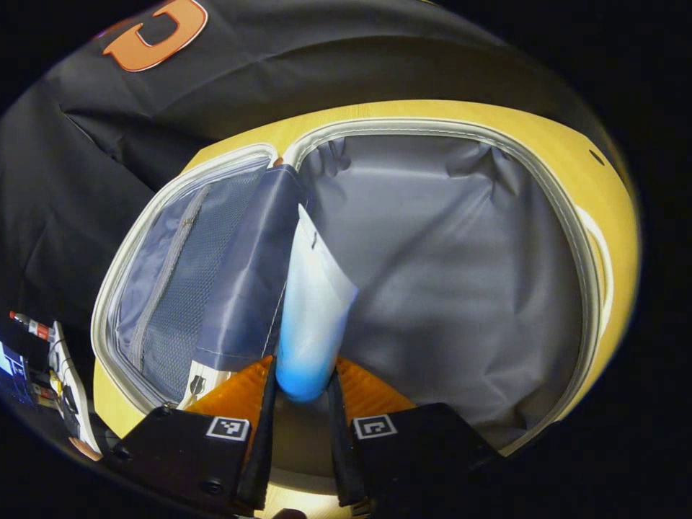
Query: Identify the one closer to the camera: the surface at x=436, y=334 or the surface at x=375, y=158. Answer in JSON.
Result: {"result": "surface at x=436, y=334"}
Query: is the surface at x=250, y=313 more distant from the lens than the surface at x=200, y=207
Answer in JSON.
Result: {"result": false}
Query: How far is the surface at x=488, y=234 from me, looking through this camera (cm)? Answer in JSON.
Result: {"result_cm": 16.6}
